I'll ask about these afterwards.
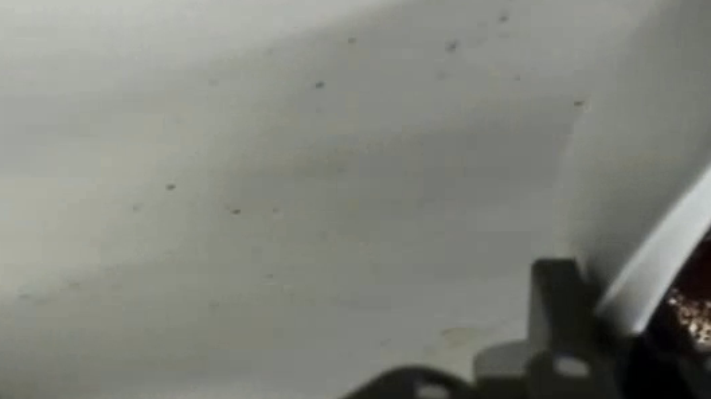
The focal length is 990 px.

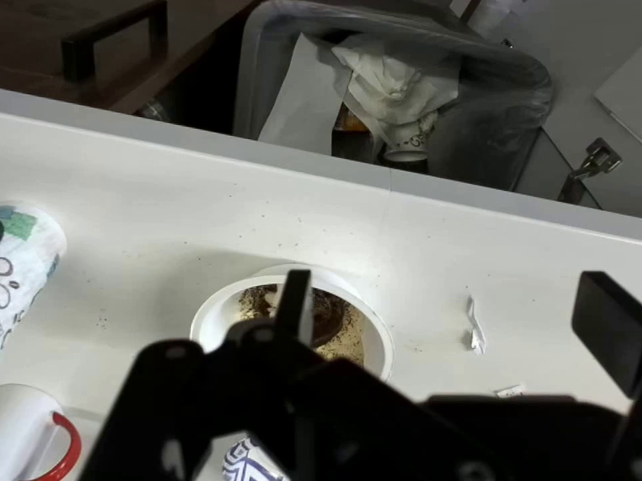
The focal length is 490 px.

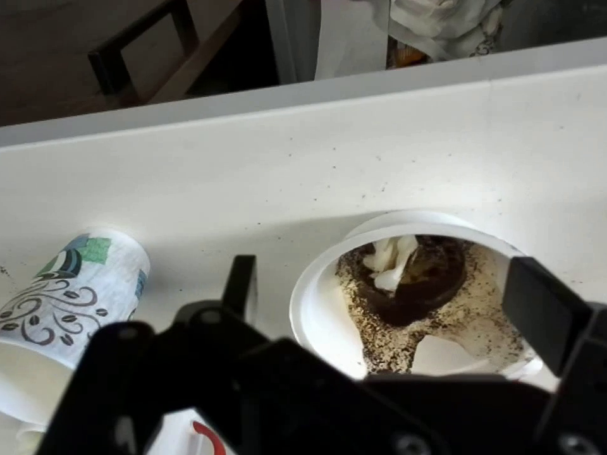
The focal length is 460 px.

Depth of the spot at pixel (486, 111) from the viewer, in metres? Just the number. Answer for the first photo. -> 0.236
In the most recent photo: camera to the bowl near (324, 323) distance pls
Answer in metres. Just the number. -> 0.350
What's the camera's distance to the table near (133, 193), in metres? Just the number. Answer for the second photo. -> 0.372
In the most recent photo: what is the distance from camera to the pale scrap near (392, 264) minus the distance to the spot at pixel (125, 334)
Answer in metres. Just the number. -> 0.191
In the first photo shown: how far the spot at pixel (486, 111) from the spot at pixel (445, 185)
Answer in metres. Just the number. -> 0.025
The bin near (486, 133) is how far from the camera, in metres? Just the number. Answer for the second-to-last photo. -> 0.666
